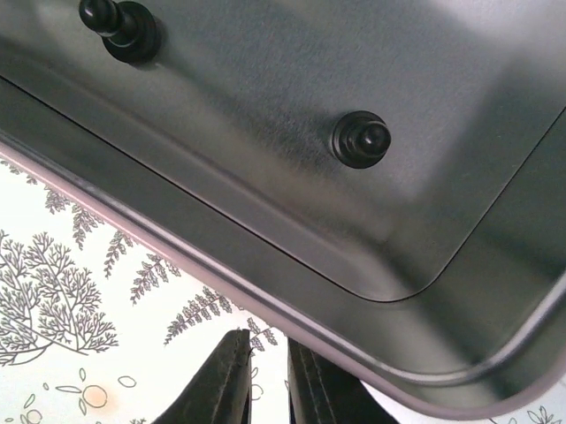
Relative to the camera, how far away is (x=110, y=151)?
117 millimetres

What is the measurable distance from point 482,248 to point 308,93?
0.07 metres

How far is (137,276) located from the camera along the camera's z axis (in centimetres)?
12.4

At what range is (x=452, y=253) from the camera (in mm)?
123

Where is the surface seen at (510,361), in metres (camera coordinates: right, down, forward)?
(0.048, 0.032, 0.081)

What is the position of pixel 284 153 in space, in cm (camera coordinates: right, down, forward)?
(0.0, -1.8, 11.8)

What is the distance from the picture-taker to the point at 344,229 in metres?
0.12

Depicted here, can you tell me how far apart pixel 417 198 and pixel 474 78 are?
0.123ft

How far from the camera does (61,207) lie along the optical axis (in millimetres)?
121

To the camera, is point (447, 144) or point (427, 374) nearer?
point (427, 374)

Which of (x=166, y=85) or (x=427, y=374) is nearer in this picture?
(x=427, y=374)

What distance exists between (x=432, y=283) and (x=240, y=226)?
64 mm

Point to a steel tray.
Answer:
(158, 234)

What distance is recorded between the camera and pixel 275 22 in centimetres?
10.9

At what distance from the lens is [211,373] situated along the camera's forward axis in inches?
2.71

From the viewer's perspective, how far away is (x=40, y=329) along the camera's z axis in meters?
0.13

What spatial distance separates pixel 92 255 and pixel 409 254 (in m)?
0.10

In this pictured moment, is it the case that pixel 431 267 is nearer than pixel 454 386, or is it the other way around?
pixel 454 386
